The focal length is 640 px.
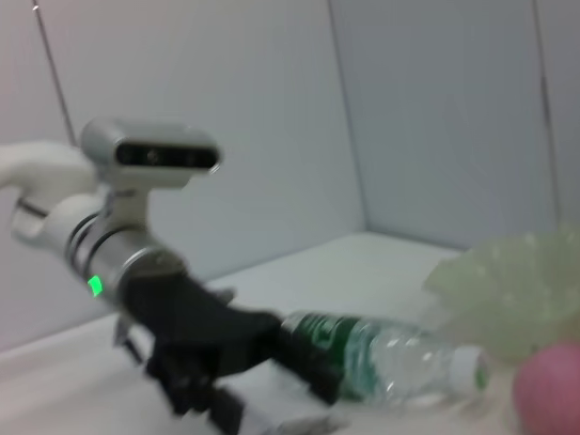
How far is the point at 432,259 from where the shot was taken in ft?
2.685

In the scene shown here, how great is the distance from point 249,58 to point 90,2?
0.222 meters

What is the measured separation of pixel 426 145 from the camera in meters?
0.839

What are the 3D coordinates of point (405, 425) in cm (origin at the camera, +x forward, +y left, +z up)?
(46.0, -8.1, -14.7)

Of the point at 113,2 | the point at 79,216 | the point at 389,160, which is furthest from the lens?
the point at 389,160

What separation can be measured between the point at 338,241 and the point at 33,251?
43.5 cm

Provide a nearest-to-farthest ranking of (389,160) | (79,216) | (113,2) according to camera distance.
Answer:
(79,216) → (113,2) → (389,160)

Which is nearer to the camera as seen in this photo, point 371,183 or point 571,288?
point 571,288

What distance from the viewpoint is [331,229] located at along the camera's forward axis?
101.7cm

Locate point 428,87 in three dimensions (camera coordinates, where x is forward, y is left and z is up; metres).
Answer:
(0.803, -0.172, 0.162)

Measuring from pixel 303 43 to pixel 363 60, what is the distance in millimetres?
98

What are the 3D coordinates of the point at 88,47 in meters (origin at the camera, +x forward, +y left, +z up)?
(0.827, 0.256, 0.216)

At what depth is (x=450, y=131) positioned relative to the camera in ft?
2.596

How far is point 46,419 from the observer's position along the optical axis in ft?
1.929

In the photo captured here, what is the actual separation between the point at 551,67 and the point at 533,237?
16.5 cm

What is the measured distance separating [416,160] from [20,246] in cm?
52.3

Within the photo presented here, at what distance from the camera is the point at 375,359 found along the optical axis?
0.475 m

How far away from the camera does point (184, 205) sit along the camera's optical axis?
0.907 meters

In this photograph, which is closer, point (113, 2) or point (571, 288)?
point (571, 288)

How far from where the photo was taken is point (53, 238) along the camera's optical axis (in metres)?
0.516

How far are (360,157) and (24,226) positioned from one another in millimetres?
576

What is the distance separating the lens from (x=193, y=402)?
38.3 centimetres

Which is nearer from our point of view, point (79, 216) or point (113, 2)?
point (79, 216)
